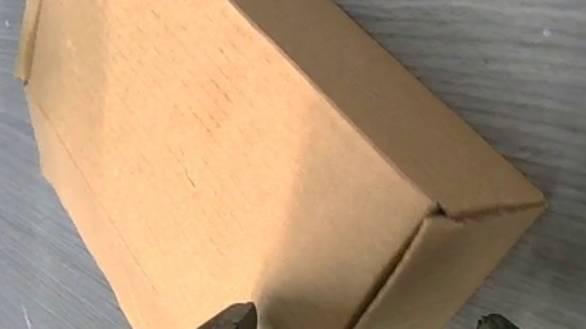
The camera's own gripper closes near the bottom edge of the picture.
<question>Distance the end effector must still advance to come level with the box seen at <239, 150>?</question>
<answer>Close to 32 millimeters.</answer>
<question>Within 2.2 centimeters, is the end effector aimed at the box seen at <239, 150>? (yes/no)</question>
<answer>no</answer>
